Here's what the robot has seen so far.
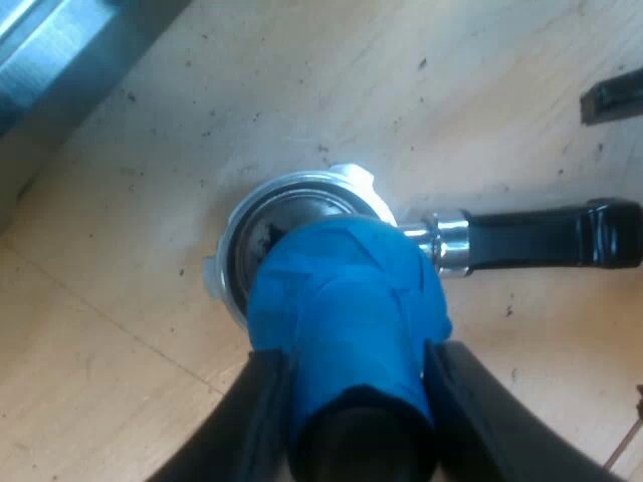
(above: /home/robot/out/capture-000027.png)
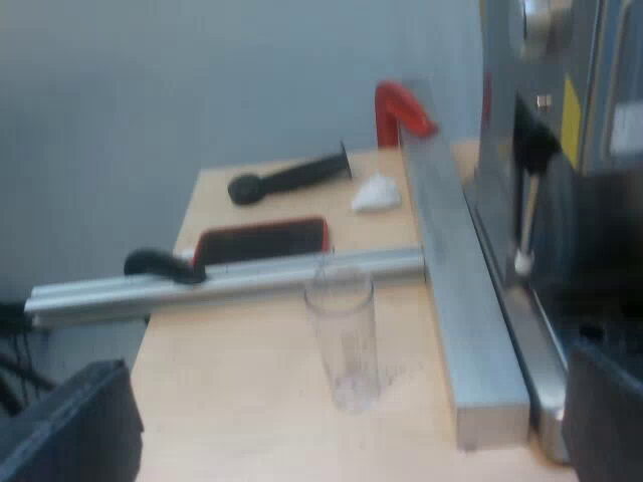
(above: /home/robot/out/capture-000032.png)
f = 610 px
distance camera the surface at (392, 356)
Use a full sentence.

Seen from the camera, the surface at (392, 356) lies at a depth of 53.5 cm.

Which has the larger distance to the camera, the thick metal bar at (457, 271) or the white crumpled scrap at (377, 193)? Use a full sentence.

Out of the thick metal bar at (457, 271) and the white crumpled scrap at (377, 193), the one further from the camera is the white crumpled scrap.

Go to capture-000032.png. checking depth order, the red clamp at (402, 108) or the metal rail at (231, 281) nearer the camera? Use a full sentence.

Weighing the red clamp at (402, 108) against the metal rail at (231, 281) for camera distance, the nearer is the metal rail.

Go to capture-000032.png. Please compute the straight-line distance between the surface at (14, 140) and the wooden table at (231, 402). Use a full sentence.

As the crow flies, the surface at (14, 140) to the wooden table at (231, 402) is 106.9 cm.

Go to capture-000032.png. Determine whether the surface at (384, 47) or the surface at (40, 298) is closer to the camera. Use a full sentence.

Between the surface at (384, 47) and the surface at (40, 298), the lens is nearest to the surface at (40, 298).

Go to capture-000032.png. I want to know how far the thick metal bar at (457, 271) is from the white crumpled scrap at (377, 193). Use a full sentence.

The straight-line distance between the thick metal bar at (457, 271) and the white crumpled scrap at (377, 193) is 19.6 cm.

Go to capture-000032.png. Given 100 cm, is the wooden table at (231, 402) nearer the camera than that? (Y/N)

Y

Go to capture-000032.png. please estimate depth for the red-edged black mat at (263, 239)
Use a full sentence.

Looking through the camera, the red-edged black mat at (263, 239) is about 66.9 cm away.

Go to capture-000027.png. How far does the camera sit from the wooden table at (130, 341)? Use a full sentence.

From the lens, the wooden table at (130, 341) is about 21.4 cm away.

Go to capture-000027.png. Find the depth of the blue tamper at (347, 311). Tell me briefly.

The blue tamper at (347, 311) sits 12.2 cm from the camera.

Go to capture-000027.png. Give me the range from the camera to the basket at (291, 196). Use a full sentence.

The distance between the lens and the basket at (291, 196) is 19.0 cm.

